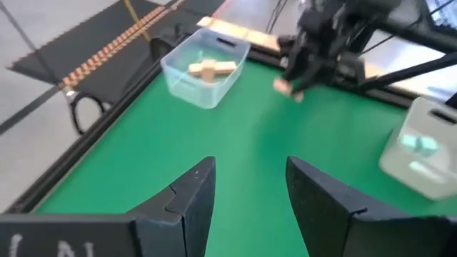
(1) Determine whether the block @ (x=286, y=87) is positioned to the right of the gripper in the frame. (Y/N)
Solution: Y.
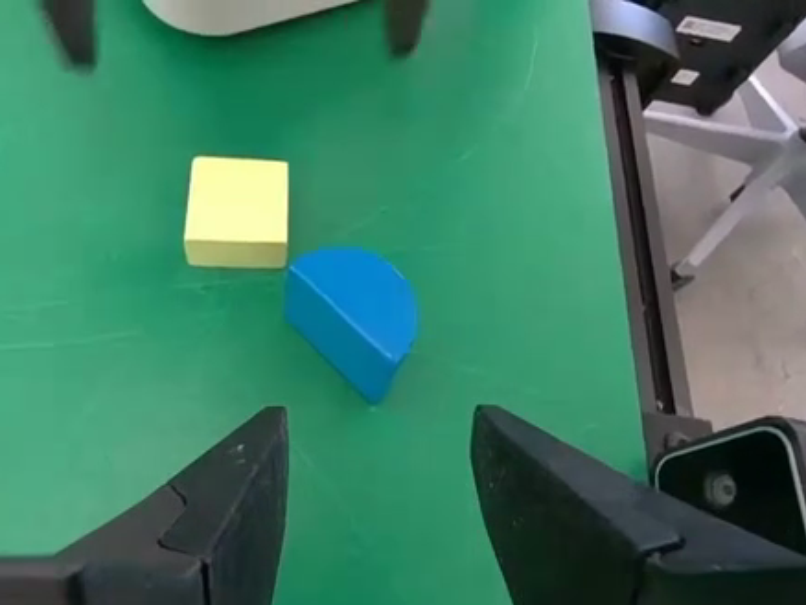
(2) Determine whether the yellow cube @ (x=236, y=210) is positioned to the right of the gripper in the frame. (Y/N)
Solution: N.
